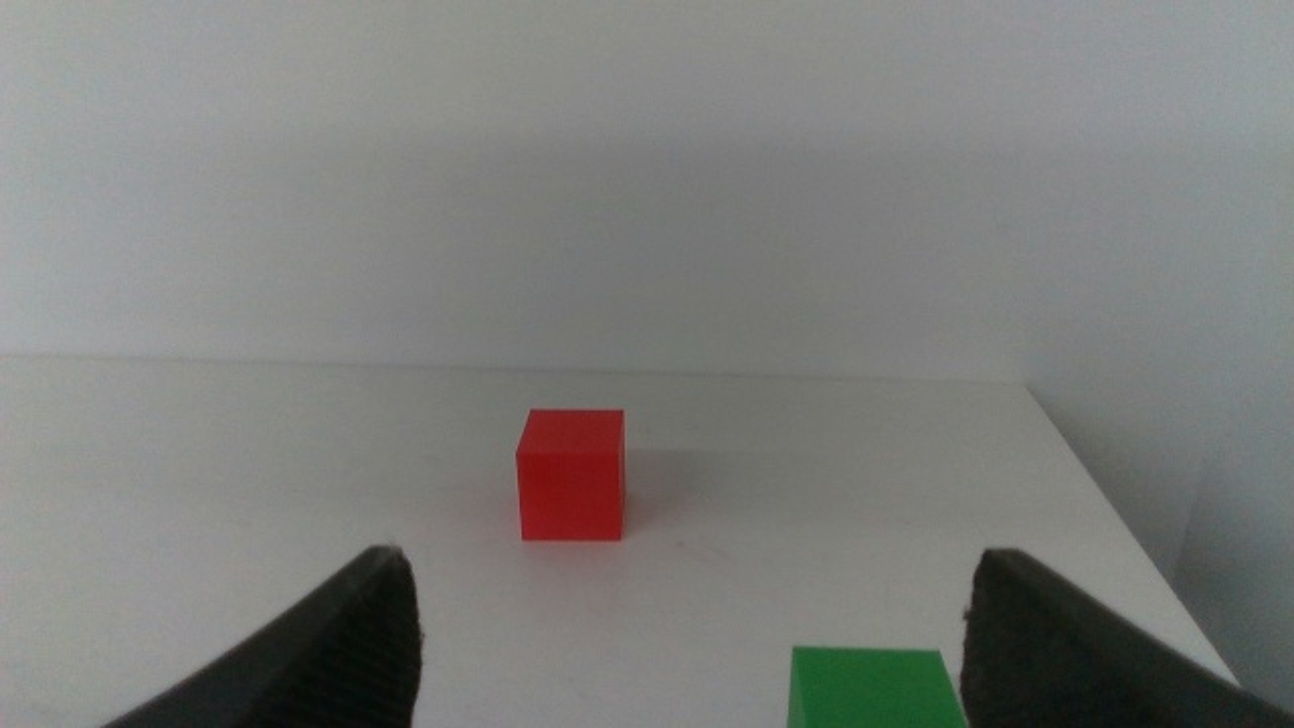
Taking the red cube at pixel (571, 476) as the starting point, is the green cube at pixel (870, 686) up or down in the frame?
Down.
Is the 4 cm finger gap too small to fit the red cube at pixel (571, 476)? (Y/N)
Y.
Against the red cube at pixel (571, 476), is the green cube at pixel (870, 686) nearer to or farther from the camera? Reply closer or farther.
Closer.
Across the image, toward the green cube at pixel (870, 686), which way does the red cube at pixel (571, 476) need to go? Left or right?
Right.
